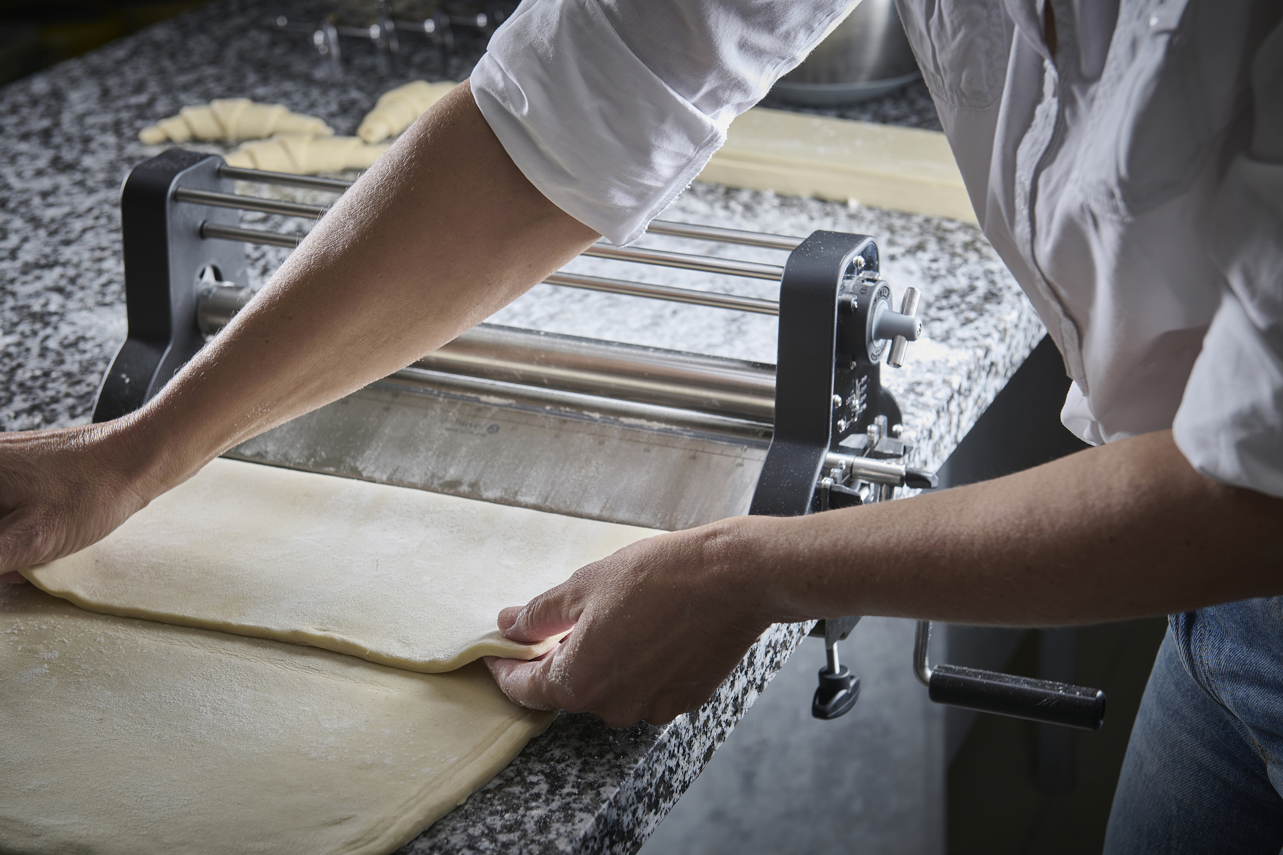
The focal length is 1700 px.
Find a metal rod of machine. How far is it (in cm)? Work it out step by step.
Location: (655, 227)
Endpoints: (218, 171), (798, 242)
Apparent size = √((798 − 218)² + (242 − 171)²) = 584 px
Real size ≈ 30.5 cm
Distance from the camera = focal length × real size / apparent size = 1700 × 30.5 / 584 = 88.8 cm
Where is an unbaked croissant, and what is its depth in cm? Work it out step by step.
Location: (231, 123)
Endpoints: (139, 131), (329, 126)
Apparent size = √((329 − 139)² + (131 − 126)²) = 190 px
Real size ≈ 13.9 cm
Distance from the camera = focal length × real size / apparent size = 1700 × 13.9 / 190 = 124.4 cm
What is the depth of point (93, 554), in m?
0.781
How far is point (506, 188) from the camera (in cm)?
75.6
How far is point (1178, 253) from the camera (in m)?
0.599
